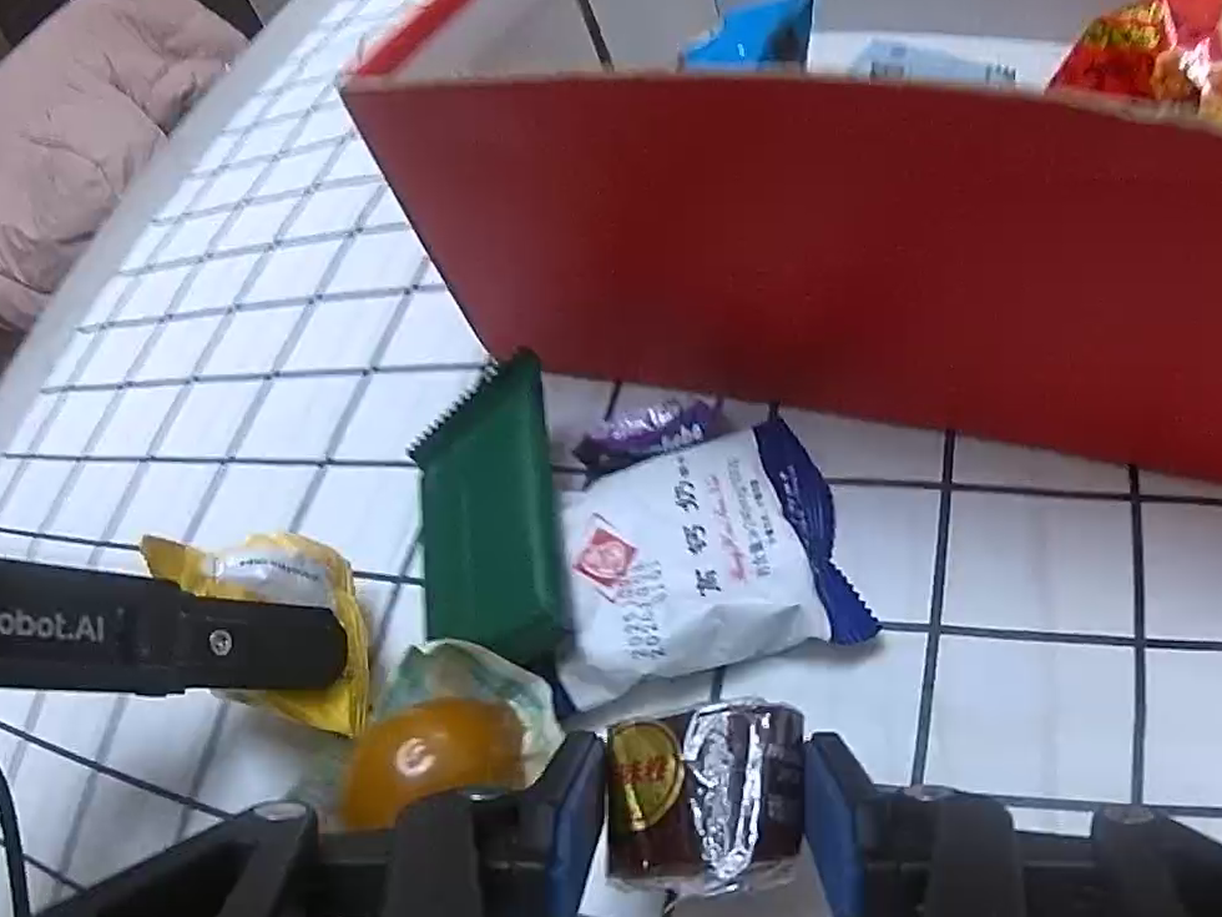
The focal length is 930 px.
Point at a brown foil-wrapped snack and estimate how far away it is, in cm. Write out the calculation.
Location: (707, 791)
Edges: (705, 705), (705, 895)
Apparent size = 895 − 705 = 190 px
Physical size ≈ 2.8 cm
Distance = focal length × physical size / apparent size = 930 × 2.8 / 190 = 13.7 cm
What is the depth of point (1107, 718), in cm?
18.5
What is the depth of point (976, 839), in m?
0.085
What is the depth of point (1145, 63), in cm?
21.7
